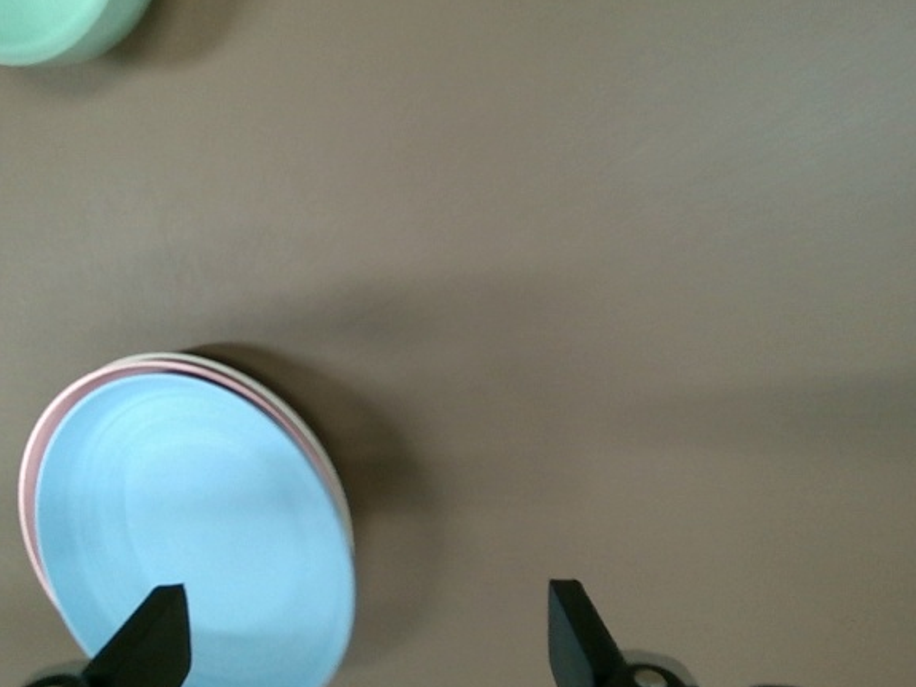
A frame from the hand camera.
> Measured only along the gripper's pointing direction, how far away from the fingertips is the light blue plate at (171,482)?
(A) 0.052 meters
(B) 0.093 meters
(C) 0.029 meters
(D) 0.167 meters
D
> The light blue plate at (171,482) - right of the hand or not?
(A) No
(B) Yes
A
